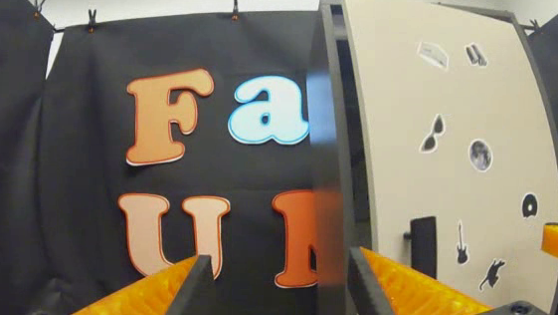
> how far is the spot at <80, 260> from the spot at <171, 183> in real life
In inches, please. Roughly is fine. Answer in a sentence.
The direct distance between the spot at <171, 183> and the spot at <80, 260> works out to 16 inches.
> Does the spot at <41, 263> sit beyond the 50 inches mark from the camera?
No.
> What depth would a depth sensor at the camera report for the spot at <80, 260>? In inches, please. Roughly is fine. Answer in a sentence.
The depth of the spot at <80, 260> is 29 inches.
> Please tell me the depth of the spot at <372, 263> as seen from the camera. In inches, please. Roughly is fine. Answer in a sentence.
Measured from the camera, the spot at <372, 263> is 5 inches away.
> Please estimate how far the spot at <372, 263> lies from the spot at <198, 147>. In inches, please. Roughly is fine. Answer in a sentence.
The Euclidean distance from the spot at <372, 263> to the spot at <198, 147> measures 29 inches.
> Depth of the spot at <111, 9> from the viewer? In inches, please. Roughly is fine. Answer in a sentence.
Seen from the camera, the spot at <111, 9> lies at a depth of 58 inches.
